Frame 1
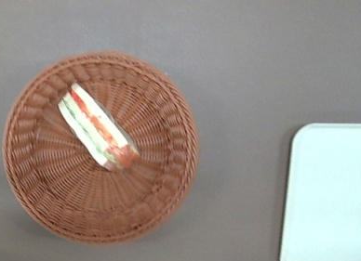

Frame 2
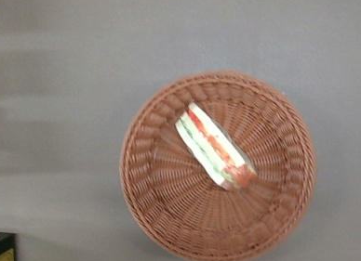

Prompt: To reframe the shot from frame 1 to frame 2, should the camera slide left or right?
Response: left

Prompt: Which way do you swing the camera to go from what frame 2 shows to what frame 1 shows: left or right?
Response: right

